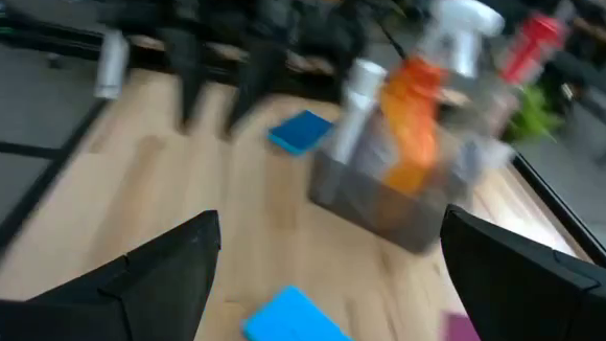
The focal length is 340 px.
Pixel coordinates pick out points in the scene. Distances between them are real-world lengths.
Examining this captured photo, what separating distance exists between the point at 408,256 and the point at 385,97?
19.4cm

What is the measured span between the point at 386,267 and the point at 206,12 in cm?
31.9

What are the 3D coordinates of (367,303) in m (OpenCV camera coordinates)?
(0.067, 0.139, 0.353)

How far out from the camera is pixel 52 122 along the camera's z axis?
1605 mm

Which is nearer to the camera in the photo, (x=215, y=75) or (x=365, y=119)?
(x=365, y=119)

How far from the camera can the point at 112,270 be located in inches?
2.65

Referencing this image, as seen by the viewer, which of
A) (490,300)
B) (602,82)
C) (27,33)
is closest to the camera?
(490,300)

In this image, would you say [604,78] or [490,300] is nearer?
[490,300]

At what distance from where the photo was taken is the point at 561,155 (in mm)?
2729

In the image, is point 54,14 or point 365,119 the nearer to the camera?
point 365,119

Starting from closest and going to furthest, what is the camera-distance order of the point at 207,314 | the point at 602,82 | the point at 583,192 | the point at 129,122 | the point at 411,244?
the point at 207,314 → the point at 411,244 → the point at 129,122 → the point at 583,192 → the point at 602,82

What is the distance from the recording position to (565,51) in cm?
322.1

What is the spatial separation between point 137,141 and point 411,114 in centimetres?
34.8

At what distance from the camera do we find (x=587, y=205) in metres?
2.23

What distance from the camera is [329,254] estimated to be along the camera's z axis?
39.0 centimetres

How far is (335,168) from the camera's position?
0.40 metres

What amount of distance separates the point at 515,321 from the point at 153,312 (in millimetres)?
77

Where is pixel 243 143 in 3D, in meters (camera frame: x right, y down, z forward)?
(-0.087, -0.040, 0.505)

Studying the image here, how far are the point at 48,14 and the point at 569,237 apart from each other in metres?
0.93

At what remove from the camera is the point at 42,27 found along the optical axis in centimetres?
56.7

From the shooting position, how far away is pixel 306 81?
26.33 inches

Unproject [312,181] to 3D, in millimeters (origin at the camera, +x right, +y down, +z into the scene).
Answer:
(13, 14, 439)

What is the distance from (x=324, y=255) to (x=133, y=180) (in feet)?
0.79
